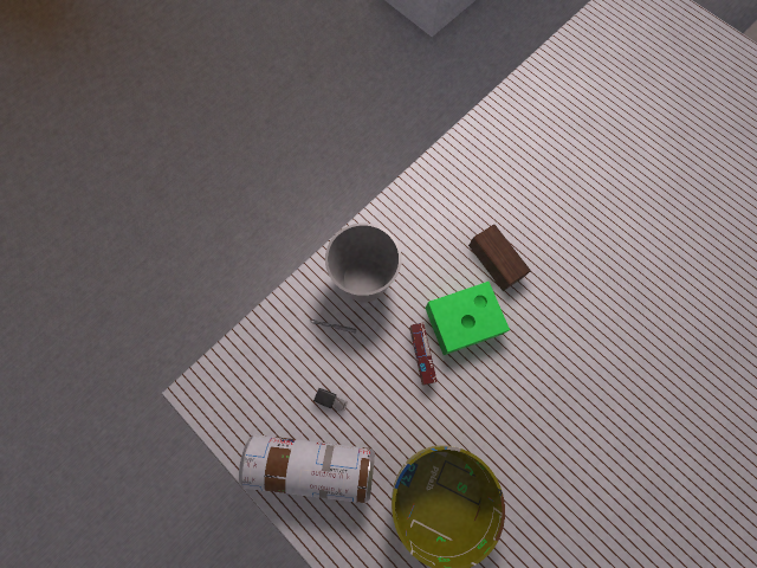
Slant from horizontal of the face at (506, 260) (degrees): 0°
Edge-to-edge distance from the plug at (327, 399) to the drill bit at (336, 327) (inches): 3 inches
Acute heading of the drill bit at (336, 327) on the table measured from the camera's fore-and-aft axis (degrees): 80°
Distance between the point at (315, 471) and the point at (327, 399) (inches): 3 inches
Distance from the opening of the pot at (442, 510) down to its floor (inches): 2 inches
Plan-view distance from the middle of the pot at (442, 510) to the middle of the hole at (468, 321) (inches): 7 inches
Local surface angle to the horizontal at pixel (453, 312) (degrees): 0°
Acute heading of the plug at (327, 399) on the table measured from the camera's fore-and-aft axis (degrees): 71°
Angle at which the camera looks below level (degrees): 74°
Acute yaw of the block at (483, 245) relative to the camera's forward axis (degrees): 36°
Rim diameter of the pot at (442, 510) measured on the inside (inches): 4 inches
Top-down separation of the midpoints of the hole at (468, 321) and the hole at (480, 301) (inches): 1 inch
